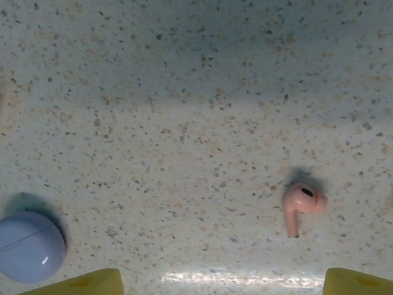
1. What's the approach distance from the fingertips to the closed purple case at <25, 246>? Reply in plain English.
Roughly 2.8in ahead of the tips.
2. For alignment with the closed purple case at <25, 246>, what lateral step should the arm take? Reply in plain English.
About 4.9in to the left, I think.
